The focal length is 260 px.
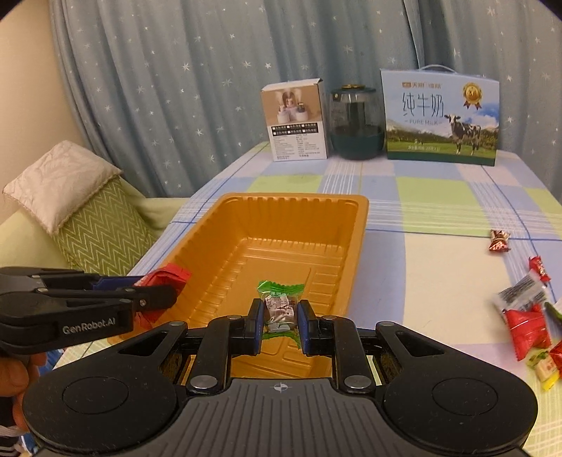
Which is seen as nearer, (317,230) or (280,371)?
(280,371)

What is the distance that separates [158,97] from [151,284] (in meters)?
1.03

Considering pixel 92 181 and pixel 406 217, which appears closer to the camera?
pixel 406 217

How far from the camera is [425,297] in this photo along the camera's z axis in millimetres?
256

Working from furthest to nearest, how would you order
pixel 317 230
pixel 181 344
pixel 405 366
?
pixel 317 230, pixel 181 344, pixel 405 366

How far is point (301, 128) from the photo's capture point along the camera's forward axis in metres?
0.56

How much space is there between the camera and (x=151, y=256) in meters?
0.42

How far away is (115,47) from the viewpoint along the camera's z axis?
710 millimetres

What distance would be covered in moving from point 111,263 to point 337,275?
3.122 feet

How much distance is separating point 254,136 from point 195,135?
0.24 meters

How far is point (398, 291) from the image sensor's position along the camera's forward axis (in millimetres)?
271

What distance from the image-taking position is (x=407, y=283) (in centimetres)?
27.6

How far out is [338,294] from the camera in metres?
0.21

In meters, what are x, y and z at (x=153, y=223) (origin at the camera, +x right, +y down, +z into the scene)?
(-0.577, -0.094, 1.100)

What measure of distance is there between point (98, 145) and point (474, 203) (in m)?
1.50

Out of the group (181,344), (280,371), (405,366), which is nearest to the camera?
(405,366)

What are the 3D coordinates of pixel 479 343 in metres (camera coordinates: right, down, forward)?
(0.199, 0.099, 0.192)

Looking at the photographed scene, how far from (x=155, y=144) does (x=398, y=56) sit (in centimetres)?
99.6

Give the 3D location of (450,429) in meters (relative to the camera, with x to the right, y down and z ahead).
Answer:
(0.035, 0.038, 0.035)

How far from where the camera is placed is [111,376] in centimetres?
5.1

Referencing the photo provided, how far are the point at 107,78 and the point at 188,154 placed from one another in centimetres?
60.2

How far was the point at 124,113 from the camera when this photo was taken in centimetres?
97.8

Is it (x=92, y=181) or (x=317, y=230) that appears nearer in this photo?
(x=317, y=230)
